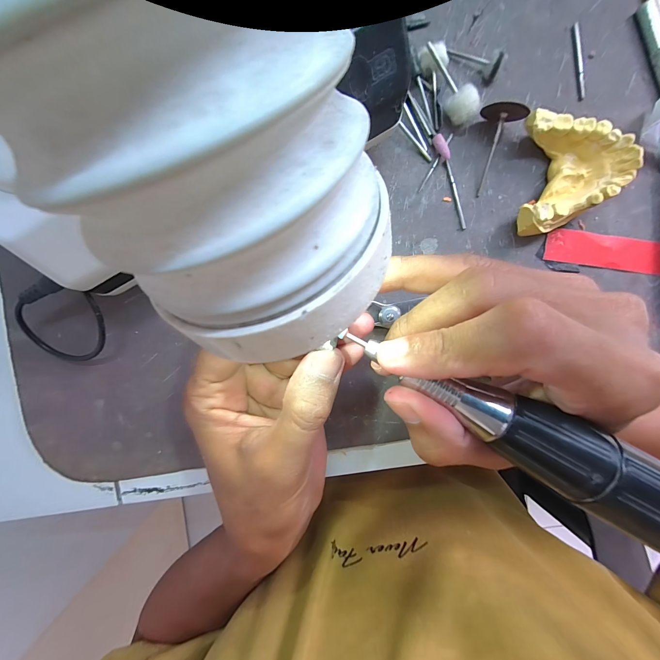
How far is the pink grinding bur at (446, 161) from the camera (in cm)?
17.9
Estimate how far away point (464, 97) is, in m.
0.164
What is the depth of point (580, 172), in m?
0.155
